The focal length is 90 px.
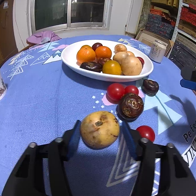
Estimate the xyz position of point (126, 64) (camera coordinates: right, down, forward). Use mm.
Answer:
(52, -62, 156)

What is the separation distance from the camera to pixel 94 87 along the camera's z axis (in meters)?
0.180

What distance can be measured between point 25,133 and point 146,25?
1865 millimetres

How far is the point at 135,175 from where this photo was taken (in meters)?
0.081

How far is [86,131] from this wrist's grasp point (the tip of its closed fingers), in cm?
4.0

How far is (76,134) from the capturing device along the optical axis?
3.73 inches

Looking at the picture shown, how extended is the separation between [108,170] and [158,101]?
0.164m

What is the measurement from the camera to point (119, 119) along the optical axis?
0.138m

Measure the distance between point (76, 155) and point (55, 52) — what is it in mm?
348

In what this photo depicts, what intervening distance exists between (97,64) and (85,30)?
125.5 cm

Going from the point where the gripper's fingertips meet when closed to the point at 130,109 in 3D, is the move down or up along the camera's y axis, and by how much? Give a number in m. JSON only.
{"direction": "up", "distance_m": 0.020}

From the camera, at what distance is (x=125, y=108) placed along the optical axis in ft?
0.417

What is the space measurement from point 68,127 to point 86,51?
16.7 centimetres

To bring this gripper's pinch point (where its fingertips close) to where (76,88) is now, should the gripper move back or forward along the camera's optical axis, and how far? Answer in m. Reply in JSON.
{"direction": "forward", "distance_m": 0.044}

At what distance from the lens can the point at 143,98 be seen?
170 millimetres

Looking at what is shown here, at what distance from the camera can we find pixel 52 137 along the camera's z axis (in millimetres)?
111

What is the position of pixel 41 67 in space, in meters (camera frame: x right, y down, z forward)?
(-0.171, -0.092, 0.229)

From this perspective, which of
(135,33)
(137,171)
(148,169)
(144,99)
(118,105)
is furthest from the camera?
(135,33)

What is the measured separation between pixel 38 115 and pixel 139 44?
579 millimetres

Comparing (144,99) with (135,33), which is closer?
(144,99)

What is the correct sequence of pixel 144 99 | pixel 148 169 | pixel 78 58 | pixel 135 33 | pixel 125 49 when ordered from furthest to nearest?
pixel 135 33
pixel 125 49
pixel 78 58
pixel 144 99
pixel 148 169

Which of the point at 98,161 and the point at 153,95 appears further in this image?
the point at 153,95

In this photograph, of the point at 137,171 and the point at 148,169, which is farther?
the point at 137,171

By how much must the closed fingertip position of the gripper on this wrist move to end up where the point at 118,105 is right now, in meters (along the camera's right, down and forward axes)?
(0.026, -0.025, 0.006)

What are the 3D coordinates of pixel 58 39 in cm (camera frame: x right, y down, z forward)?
(-40.0, -59.1, 73.4)

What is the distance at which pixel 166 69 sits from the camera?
0.931 ft

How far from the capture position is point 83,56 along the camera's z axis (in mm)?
194
